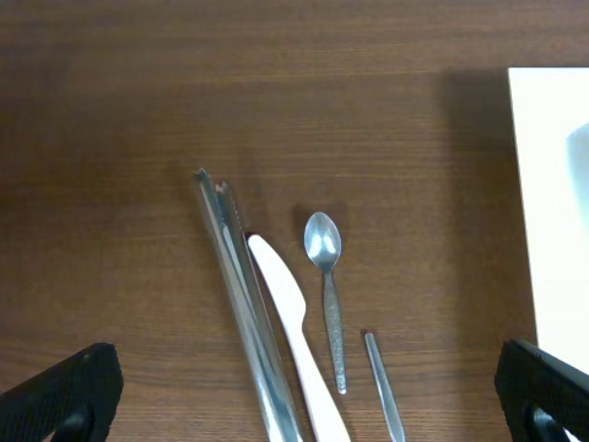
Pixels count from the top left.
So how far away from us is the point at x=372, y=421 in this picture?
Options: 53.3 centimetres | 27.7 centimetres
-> 27.7 centimetres
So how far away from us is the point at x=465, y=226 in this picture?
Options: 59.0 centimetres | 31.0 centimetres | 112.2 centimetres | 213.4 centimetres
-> 31.0 centimetres
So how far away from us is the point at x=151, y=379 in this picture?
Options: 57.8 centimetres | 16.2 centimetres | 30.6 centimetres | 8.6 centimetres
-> 30.6 centimetres
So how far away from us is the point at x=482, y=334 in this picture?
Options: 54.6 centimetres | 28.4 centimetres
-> 28.4 centimetres
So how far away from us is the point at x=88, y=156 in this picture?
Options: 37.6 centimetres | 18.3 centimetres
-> 37.6 centimetres
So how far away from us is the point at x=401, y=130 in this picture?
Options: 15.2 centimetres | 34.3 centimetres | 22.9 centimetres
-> 34.3 centimetres
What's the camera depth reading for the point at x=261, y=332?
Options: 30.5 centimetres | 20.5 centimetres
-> 30.5 centimetres
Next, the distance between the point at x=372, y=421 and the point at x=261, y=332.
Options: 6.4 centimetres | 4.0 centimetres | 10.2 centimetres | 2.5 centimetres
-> 10.2 centimetres
